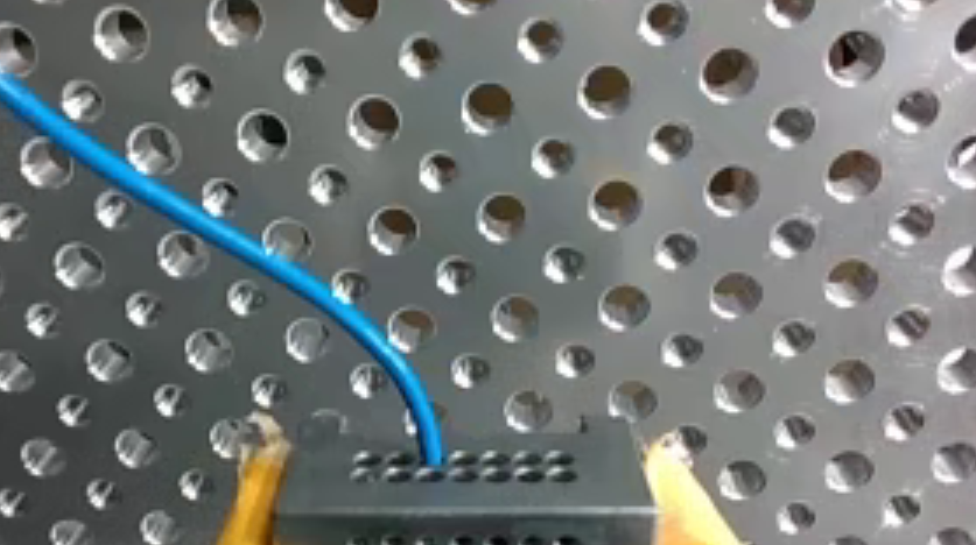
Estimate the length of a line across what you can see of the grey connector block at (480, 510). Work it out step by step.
True span ≈ 4.0 cm
Edge pixels: (276, 520), (653, 502)
Apparent span = √((653 - 276)² + (520 - 502)²) = 377 px
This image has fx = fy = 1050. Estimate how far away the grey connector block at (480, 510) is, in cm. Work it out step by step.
Distance from the camera = focal length · true span / apparent span = 1050 · 4.0 / 377 = 11.1 cm
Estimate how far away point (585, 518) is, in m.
0.11
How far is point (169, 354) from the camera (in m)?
0.21
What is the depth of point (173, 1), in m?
0.18
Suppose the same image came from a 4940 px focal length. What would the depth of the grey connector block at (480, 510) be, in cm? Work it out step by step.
Distance from the camera = focal length · true span / apparent span = 4940 · 4.0 / 377 = 52.4 cm
